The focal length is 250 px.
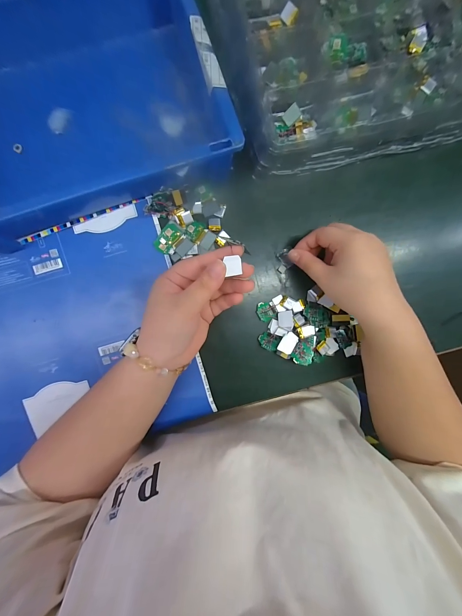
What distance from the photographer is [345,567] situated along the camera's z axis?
15.5 cm

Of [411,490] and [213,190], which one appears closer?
[411,490]

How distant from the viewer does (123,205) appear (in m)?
0.29

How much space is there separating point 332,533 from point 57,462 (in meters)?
0.24

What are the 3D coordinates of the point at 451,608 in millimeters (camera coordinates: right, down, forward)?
(128, 175, 147)

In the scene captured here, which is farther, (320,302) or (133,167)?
(320,302)

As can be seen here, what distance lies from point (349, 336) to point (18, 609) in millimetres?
366

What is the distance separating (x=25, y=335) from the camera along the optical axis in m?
0.29

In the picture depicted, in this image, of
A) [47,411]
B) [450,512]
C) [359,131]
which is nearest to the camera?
[450,512]

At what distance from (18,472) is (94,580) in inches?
5.96

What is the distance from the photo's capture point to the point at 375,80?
10.52 inches

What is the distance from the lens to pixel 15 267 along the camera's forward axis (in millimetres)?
286

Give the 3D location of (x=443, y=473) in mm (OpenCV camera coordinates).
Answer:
(205, 160, 241)

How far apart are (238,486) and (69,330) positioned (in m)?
0.25

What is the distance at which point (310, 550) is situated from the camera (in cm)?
16.6

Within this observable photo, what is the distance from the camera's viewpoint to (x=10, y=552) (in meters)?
0.18

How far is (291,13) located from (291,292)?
304 millimetres

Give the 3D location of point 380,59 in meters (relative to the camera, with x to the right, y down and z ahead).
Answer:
(0.164, -0.273, 0.266)

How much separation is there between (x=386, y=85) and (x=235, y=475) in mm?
419

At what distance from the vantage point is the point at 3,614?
152mm

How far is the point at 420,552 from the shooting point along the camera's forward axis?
167 millimetres

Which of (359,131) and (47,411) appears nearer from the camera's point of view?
(359,131)

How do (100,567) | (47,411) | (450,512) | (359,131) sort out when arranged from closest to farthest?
1. (100,567)
2. (450,512)
3. (359,131)
4. (47,411)
